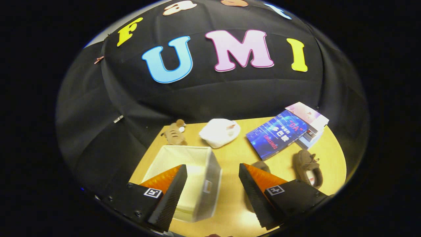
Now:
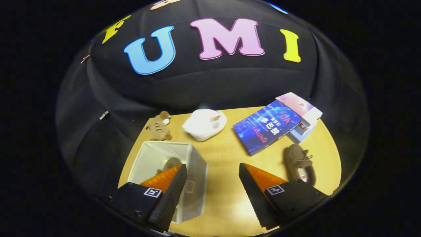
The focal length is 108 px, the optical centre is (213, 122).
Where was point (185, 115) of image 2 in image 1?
[200, 124]
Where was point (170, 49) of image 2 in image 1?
[187, 59]
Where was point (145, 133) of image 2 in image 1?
[160, 139]
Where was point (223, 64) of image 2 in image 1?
[237, 76]
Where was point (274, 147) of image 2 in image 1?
[284, 153]
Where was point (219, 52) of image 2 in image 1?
[233, 64]
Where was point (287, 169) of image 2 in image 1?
[296, 173]
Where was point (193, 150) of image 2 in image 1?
[212, 154]
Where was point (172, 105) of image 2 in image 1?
[188, 114]
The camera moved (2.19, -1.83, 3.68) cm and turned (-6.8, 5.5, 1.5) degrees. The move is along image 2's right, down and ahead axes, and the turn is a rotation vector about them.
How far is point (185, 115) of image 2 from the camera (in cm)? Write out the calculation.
Match in image 1: (200, 124)
Lens distortion: small
Corrected for the turn = (200, 124) rotated by (6.8, -5.5, -1.5) degrees = (189, 112)
Shift in x = 189 − 185 = 4 px, too small to triangulate
Depth ≈ 67.6 cm
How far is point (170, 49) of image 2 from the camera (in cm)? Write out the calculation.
Match in image 1: (187, 59)
Lens distortion: too large to triangulate
Depth ≈ 40.5 cm
